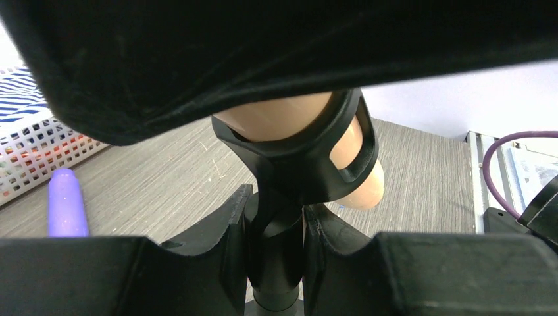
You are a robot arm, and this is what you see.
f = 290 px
depth of the point at (498, 103) (cm):
48
sensor-to-point at (161, 222) distance (cm):
33
range the point at (260, 278) to the point at (367, 153) (cm):
7
measured distance the point at (243, 204) to the point at (284, 35) (cm):
9
the point at (260, 278) vs the point at (284, 35) closest:
point at (284, 35)
